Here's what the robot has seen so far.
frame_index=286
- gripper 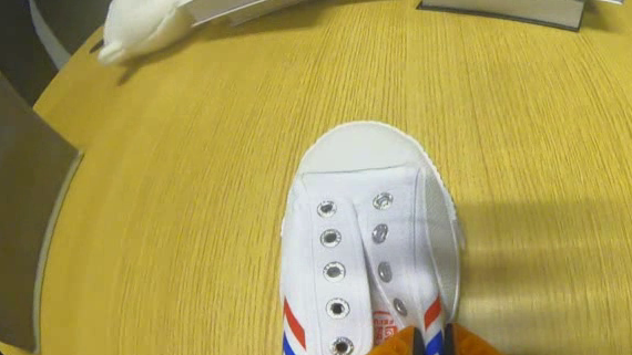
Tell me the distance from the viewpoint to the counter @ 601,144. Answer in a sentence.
The camera sees the counter @ 601,144 at a depth of 18.7 cm.
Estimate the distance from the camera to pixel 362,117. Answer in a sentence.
Seen from the camera, pixel 362,117 lies at a depth of 26.0 cm.
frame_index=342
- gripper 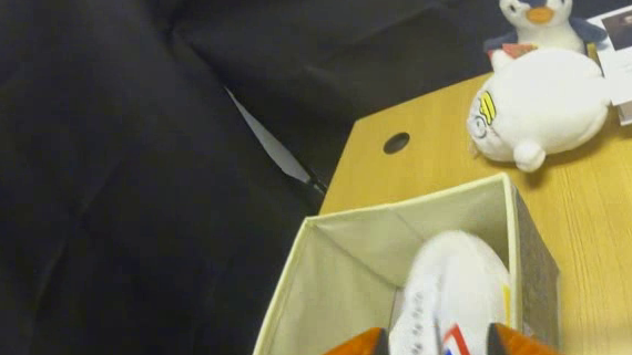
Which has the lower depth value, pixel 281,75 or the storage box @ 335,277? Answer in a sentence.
Between pixel 281,75 and the storage box @ 335,277, the one closer to the camera is the storage box @ 335,277.
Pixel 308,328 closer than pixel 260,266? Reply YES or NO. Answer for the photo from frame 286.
YES
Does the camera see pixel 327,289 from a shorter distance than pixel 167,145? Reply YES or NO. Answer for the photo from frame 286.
YES
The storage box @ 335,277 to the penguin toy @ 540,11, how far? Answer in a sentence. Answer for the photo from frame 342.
The distance separating the storage box @ 335,277 and the penguin toy @ 540,11 is roughly 44.6 cm.
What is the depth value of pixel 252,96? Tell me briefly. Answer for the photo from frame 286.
Pixel 252,96 is at a depth of 31.6 cm.
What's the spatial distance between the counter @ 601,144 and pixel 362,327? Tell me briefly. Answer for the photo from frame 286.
Between the counter @ 601,144 and pixel 362,327, the distance is 20.4 cm.
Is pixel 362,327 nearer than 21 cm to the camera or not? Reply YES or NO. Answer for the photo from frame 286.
YES
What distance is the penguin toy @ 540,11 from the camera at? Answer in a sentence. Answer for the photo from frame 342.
The camera sees the penguin toy @ 540,11 at a depth of 35.9 cm.
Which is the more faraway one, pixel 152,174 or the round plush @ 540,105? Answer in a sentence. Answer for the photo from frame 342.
Of pixel 152,174 and the round plush @ 540,105, the more distant from the viewpoint is pixel 152,174.
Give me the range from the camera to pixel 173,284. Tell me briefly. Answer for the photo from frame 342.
Looking through the camera, pixel 173,284 is about 76.7 cm away.
